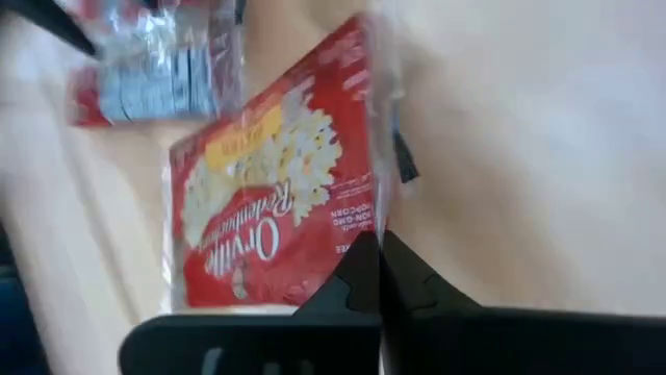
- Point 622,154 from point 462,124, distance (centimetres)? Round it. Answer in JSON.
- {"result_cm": 6}
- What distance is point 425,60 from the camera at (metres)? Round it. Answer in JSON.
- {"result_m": 0.17}
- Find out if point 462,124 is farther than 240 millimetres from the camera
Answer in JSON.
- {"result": false}
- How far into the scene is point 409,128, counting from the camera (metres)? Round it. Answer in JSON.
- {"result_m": 0.17}
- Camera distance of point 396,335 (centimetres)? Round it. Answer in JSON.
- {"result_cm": 7}
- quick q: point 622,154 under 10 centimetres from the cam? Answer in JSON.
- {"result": false}
